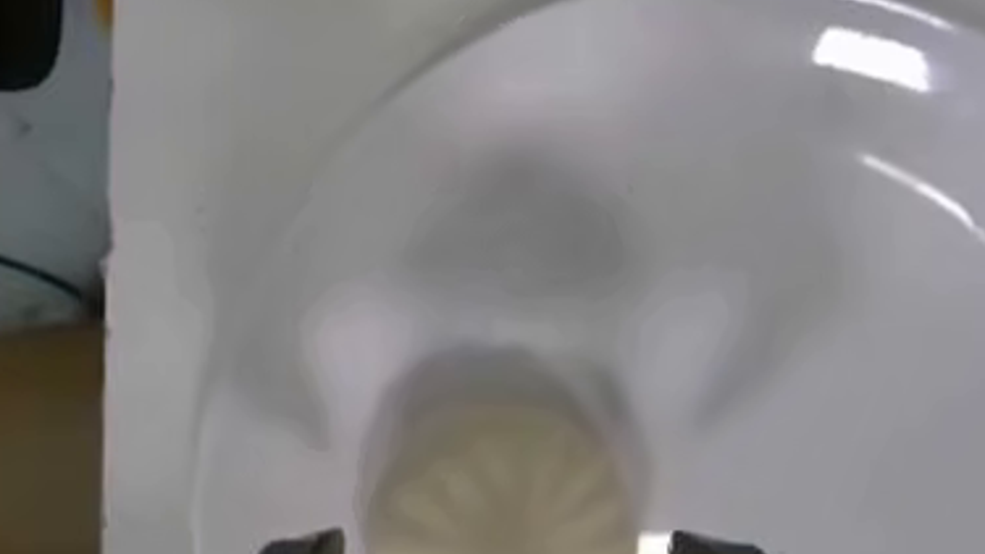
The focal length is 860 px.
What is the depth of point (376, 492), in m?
0.263
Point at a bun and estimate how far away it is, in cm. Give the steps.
Pixel: (505, 494)
Edge pixels: (369, 513), (631, 513)
Apparent size = 631 - 369 = 262 px
Physical size ≈ 8.0 cm
Depth = focal length · physical size / apparent size = 860 · 8.0 / 262 = 26.3 cm
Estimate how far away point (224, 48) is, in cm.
27.4
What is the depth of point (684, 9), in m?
0.248
